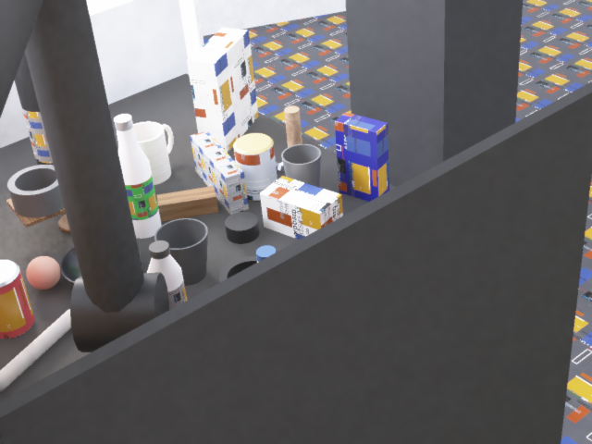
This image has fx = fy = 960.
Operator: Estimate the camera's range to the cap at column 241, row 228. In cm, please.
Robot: 169 cm
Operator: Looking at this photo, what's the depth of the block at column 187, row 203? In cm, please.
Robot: 177 cm
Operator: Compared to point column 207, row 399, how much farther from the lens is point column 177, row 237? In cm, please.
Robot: 55 cm
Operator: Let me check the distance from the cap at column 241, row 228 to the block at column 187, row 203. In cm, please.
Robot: 14 cm
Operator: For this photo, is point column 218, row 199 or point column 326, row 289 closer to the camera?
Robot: point column 326, row 289
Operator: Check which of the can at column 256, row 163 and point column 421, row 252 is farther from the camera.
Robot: the can at column 256, row 163
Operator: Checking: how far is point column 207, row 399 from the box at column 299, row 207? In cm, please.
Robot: 62 cm
